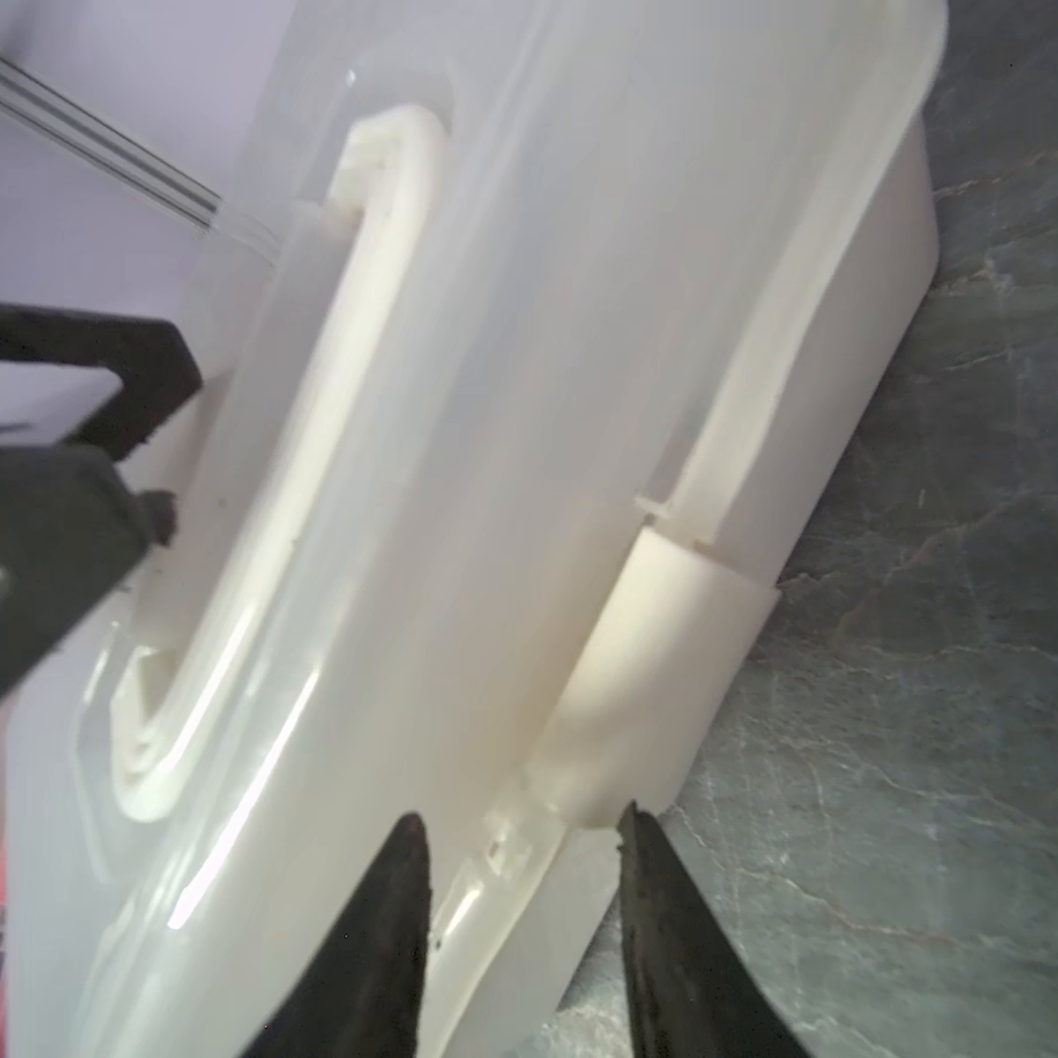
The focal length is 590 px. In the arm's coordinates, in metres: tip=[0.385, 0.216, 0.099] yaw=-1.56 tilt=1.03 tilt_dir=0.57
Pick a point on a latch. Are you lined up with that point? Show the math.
Latch: at (659, 659)
Going straight down, the gripper lands at: (740, 817)
Gap right in the picture ≈ 0.020 m, after correcting for the viewing angle (in raw pixels, the point is left of the landing spot)
Gap up in the picture ≈ 0.029 m
Picture right, in the arm's axes = (cos(yaw), sin(yaw)) = (cos(-1.56), sin(-1.56)) = (0.011, -1.000)
Picture up, in the arm's axes = (-sin(yaw), cos(yaw)) = (1.000, 0.011)
Move = gap right × picture right + gap up × picture up = 0.020 × (0.011, -1.000) + 0.029 × (1.000, 0.011) = (0.029, -0.020) m
New position = tip + move = (0.385, 0.216) + (0.029, -0.020) = (0.414, 0.196) m
Distance to move = √(0.029² + (-0.020)²) = 0.035 m
Lined up (within 0.02 m)? 0.035 ≥ 0.02, so no
